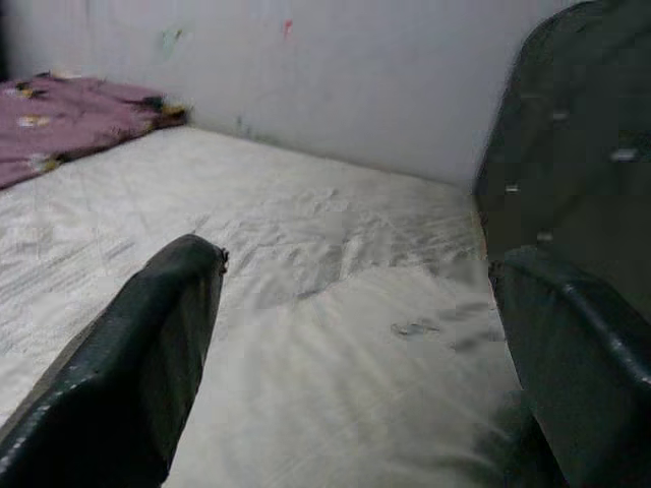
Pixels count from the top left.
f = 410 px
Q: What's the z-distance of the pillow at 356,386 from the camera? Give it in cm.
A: 37.2 centimeters
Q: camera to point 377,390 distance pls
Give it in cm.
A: 37.3 centimeters
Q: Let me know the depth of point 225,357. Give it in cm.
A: 40.9 centimeters
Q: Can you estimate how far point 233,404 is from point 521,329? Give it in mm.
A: 310 millimeters
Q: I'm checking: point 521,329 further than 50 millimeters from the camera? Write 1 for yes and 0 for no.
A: 1
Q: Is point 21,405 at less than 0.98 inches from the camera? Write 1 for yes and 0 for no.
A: 0
